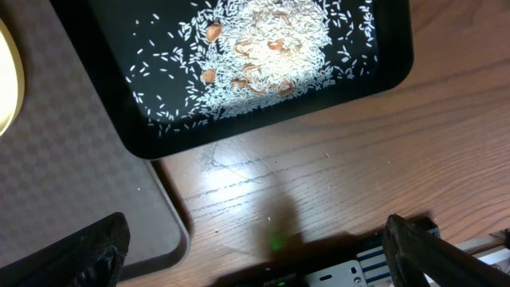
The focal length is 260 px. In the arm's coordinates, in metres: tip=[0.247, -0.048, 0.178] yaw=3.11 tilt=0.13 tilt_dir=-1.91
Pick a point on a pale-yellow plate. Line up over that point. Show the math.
Pale-yellow plate: pixel (11, 90)
Spot straight below the gripper: (247, 126)
Offset right in the image ≈ -0.235 m
Offset up in the image ≈ 0.034 m
Image right, in the arm's axes = (cos(yaw), sin(yaw)) = (cos(3.11), sin(3.11)) = (-1.000, 0.032)
Image up, in the arm's axes = (-sin(yaw), cos(yaw)) = (-0.032, -1.000)
Move = offset right × image right + offset up × image up = -0.235 × (-1.000, 0.032) + 0.034 × (-0.032, -1.000) = (0.234, -0.042) m
Goal = tip + move = (0.247, -0.048) + (0.234, -0.042) = (0.481, -0.090) m
Distance to move = √(0.234² + (-0.042)²) = 0.238 m
Already lined up (within 0.02 m)? 0.238 ≥ 0.02, so no
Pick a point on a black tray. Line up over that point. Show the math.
Black tray: pixel (96, 41)
Spot straight below the gripper: (247, 126)
Offset right in the image ≈ -0.139 m
Offset up in the image ≈ 0.080 m
Image right, in the arm's axes = (cos(yaw), sin(yaw)) = (cos(3.11), sin(3.11)) = (-1.000, 0.032)
Image up, in the arm's axes = (-sin(yaw), cos(yaw)) = (-0.032, -1.000)
Move = offset right × image right + offset up × image up = -0.139 × (-1.000, 0.032) + 0.080 × (-0.032, -1.000) = (0.136, -0.084) m
Goal = tip + move = (0.247, -0.048) + (0.136, -0.084) = (0.383, -0.132) m
Distance to move = √(0.136² + (-0.084)²) = 0.160 m
Already lined up (within 0.02 m)? 0.160 ≥ 0.02, so no
